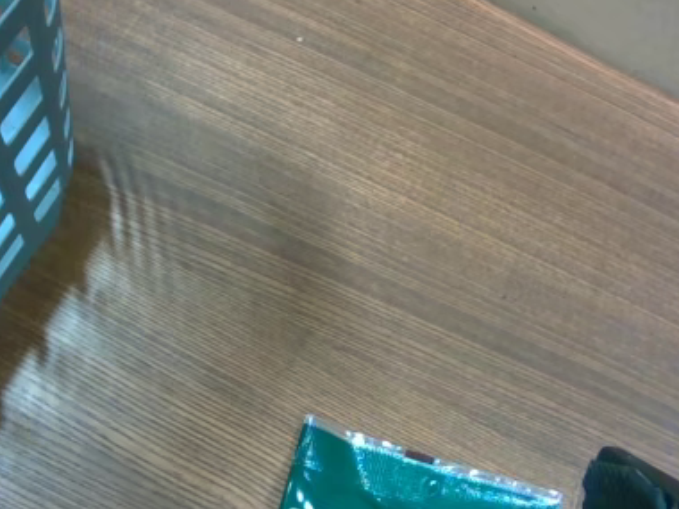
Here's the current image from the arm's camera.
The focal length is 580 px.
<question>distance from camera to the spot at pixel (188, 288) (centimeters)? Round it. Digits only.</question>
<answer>30</answer>
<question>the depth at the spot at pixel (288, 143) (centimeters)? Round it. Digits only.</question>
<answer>35</answer>
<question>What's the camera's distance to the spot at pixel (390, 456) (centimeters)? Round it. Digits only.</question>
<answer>29</answer>
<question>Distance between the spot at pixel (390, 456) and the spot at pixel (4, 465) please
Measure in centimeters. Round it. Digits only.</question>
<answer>18</answer>
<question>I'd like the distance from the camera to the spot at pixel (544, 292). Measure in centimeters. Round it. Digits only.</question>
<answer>35</answer>
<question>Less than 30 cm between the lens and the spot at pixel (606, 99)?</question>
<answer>no</answer>
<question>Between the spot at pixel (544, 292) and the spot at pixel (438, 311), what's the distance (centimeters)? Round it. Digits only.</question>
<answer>7</answer>
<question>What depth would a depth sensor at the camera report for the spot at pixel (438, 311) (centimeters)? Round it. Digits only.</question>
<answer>33</answer>
